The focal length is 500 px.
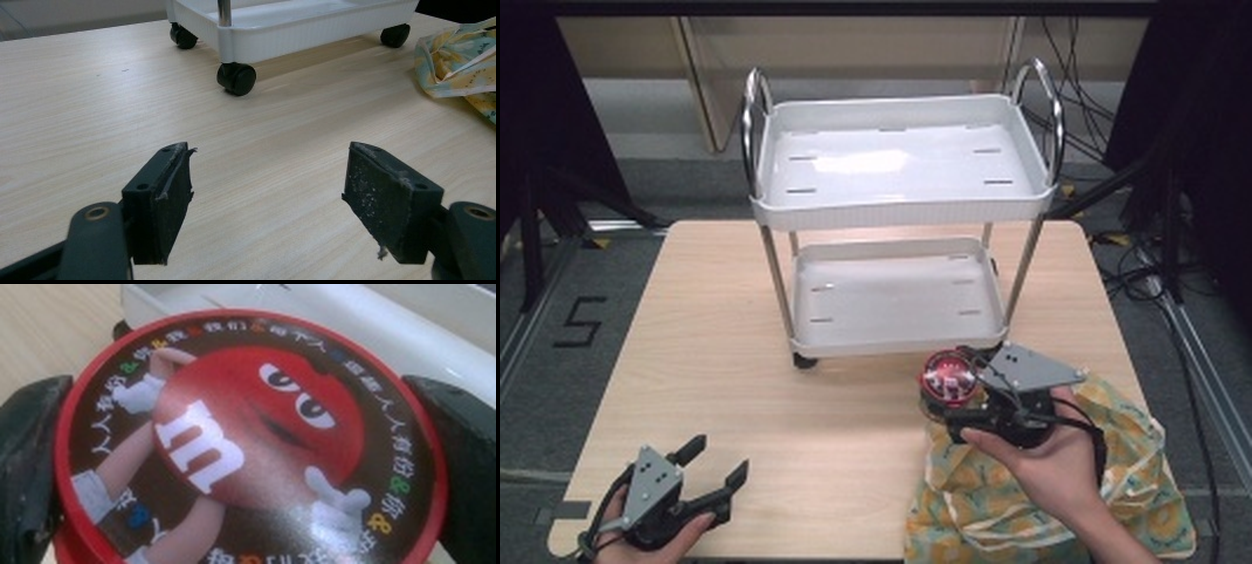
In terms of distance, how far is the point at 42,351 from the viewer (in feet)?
1.134

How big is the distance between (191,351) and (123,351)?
0.013 m

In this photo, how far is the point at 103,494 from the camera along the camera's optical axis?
75 mm

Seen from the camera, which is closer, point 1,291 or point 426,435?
point 426,435

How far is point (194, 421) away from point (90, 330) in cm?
31.7

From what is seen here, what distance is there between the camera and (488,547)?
8.1 cm

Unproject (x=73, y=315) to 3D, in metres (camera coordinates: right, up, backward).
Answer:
(-0.141, 0.088, -0.381)

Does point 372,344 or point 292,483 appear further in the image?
point 372,344

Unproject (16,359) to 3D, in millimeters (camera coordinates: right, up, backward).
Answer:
(-165, 45, -335)

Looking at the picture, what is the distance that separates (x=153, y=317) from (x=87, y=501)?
0.235m

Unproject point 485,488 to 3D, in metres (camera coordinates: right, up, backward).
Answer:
(0.036, -0.009, -0.081)

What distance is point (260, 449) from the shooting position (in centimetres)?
8.3

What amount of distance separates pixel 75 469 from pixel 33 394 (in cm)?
1.8

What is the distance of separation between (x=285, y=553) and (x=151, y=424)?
0.098 ft

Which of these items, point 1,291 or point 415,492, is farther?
point 1,291

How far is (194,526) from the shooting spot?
0.074 m

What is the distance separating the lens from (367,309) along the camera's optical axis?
0.393m

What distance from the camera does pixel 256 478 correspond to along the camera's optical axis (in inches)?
3.15

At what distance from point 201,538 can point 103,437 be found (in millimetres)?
23

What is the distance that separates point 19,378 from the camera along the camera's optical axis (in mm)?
324

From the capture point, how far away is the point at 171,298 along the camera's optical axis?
1.163 ft
